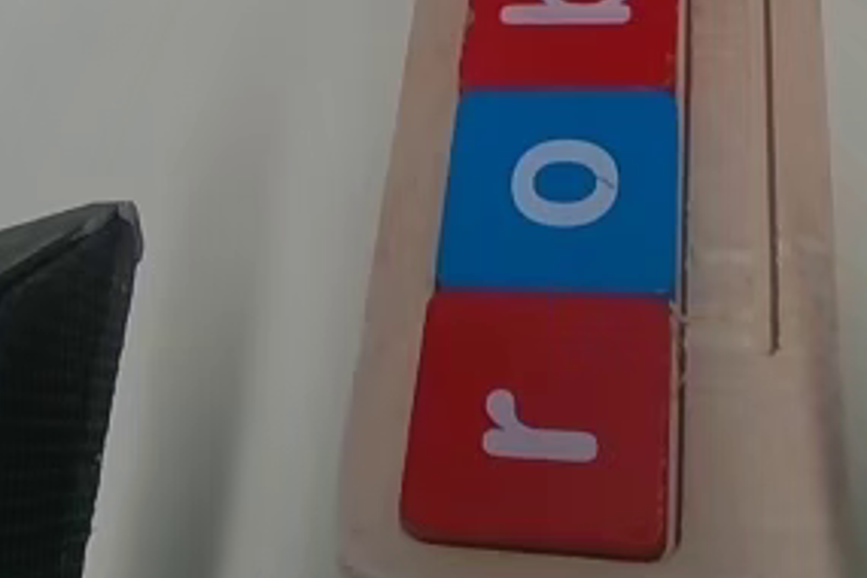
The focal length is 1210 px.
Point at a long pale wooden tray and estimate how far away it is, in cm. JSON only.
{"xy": [749, 561], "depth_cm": 13.3}
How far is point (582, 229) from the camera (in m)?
0.15
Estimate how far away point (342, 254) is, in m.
0.17
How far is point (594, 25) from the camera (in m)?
0.17
